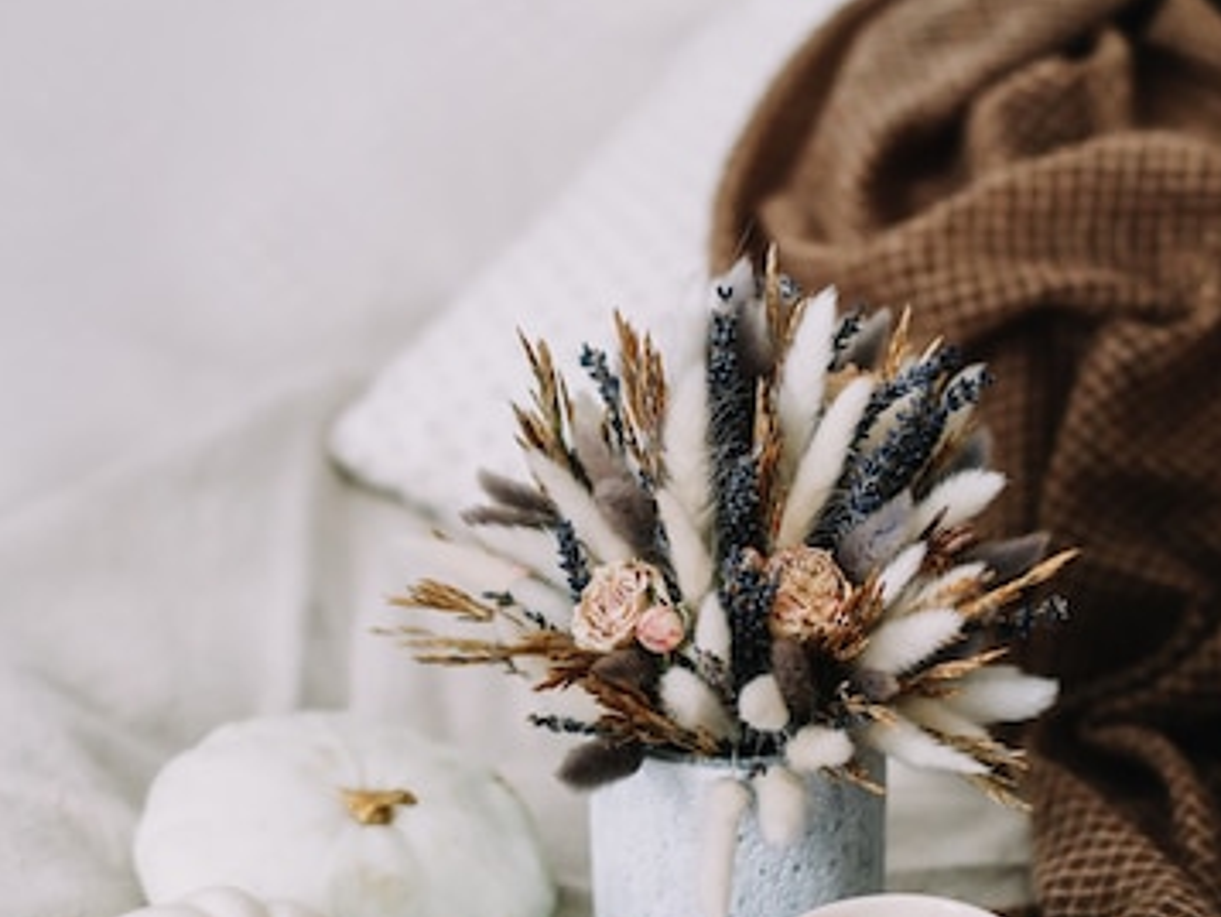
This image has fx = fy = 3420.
narrower than 10cm, the dried flower bouquet located at (754, 552)? Format: JSON -> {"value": false}
Hey, which is nearer the camera, the speckled ceramic vase located at (719, 860) or the white pillow located at (613, 224)? Format: JSON -> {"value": "speckled ceramic vase"}
If I drew a straight line from the speckled ceramic vase located at (719, 860) to the white pumpkin located at (360, 846), how long would it be, in centimetres? Format: JSON -> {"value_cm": 17.4}
Can you estimate how wide the dried lavender sprig located at (730, 439) actually is, in centimetres? Format: JSON -> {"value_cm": 1.2}
the depth at the white pumpkin located at (360, 846), in centimetres? Format: JSON -> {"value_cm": 112.9}
